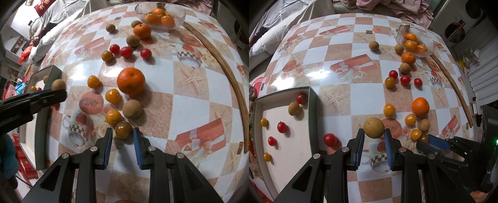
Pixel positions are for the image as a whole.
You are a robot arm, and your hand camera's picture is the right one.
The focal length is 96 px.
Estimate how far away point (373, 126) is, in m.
0.108
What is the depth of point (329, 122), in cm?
15.9
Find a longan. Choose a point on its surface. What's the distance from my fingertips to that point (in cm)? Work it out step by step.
Where the fingertips would meet: at (374, 131), depth ≈ 13.1 cm
Longan: at (374, 128), depth ≈ 10.8 cm
Ahead = object depth - fingertip depth = 10.8 - 13.1 = -2.3 cm
Right of the fingertips ≈ 0.0 cm
Down from the fingertips ≈ -1.0 cm
Straight-line distance = √(ahead² + right² + down²) = √((-2.3)² + 0.0² + (-1.0)²) = 2.5 cm
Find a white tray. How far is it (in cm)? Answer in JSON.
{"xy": [295, 140], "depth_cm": 13.1}
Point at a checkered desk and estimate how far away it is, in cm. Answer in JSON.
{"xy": [342, 65], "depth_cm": 19.1}
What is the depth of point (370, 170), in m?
0.149
